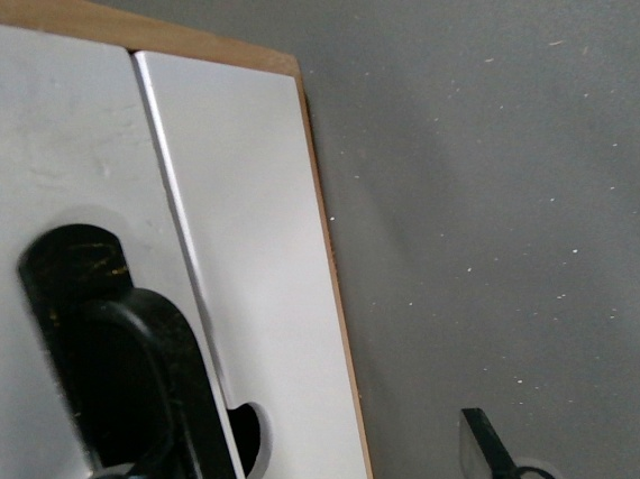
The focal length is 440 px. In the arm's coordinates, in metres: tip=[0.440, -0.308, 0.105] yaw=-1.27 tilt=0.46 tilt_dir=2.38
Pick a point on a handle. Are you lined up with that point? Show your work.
Handle: pixel (113, 359)
Where the gripper would land: (419, 323)
Error right in the picture ≈ -0.047 m
Error up in the picture ≈ 0.047 m, ignoring height (the point only appears below the landing spot because of the viewpoint)
Picture right, in the arm's axes = (cos(yaw), sin(yaw)) = (cos(-1.27), sin(-1.27)) = (0.296, -0.955)
Picture up, in the arm's axes = (-sin(yaw), cos(yaw)) = (0.955, 0.296)
Move = error right · picture right + error up · picture up = -0.047 · (0.296, -0.955) + 0.047 · (0.955, 0.296) = (0.031, 0.059) m
Goal = tip + move = (0.440, -0.308) + (0.031, 0.059) = (0.471, -0.249) m
Distance to move = √(0.031² + 0.059²) = 0.067 m
Lined up (within 0.02 m)? 0.067 ≥ 0.02, so no
